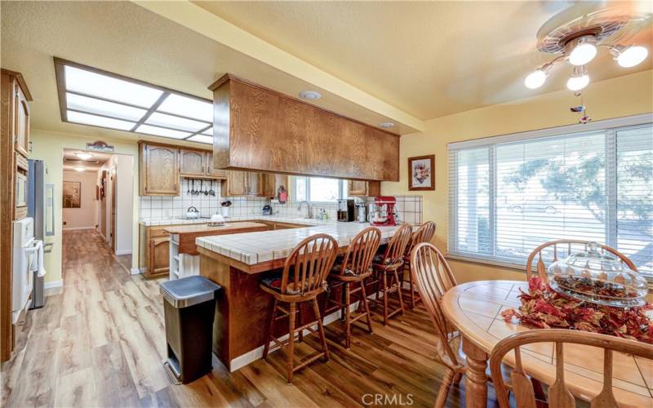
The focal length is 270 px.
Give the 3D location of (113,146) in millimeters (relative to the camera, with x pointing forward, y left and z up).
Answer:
(4043, 3222, 872)

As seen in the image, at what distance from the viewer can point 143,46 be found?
155 cm

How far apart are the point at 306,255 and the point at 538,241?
236 cm

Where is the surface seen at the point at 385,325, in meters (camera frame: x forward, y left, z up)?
(2.56, -0.57, -1.17)

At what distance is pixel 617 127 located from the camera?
2209mm

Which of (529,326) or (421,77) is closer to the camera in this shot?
(529,326)

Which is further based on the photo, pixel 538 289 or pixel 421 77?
pixel 421 77

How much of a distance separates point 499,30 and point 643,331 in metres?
1.63

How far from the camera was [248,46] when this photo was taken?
1637 mm

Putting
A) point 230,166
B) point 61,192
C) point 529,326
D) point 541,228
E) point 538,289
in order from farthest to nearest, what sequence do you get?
point 61,192
point 541,228
point 230,166
point 538,289
point 529,326

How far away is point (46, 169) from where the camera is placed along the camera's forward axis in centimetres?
352

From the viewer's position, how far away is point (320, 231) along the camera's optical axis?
2912 millimetres

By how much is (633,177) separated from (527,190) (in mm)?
702

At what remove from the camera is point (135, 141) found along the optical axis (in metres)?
4.14

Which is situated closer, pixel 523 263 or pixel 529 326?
pixel 529 326

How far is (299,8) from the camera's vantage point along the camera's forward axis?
1.42m

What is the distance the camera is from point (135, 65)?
175cm

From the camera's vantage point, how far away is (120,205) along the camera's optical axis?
20.0 ft

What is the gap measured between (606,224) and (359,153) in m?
2.28

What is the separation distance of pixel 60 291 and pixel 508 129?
5715mm

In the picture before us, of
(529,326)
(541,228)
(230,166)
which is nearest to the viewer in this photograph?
(529,326)

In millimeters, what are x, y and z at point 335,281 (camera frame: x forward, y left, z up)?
(2344, -82, -678)

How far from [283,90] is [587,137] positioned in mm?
2688
